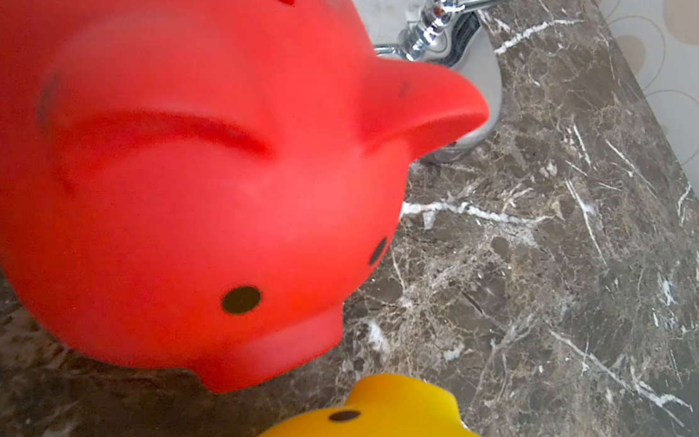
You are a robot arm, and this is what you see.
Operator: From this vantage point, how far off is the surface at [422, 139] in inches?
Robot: 3.9 inches
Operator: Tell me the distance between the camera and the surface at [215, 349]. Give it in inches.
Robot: 3.5 inches
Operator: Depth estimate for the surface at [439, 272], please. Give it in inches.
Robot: 8.8 inches
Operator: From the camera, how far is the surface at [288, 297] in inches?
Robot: 3.4 inches
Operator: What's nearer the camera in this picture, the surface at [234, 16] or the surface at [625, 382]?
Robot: the surface at [234, 16]
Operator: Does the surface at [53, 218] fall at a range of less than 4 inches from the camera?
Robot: yes
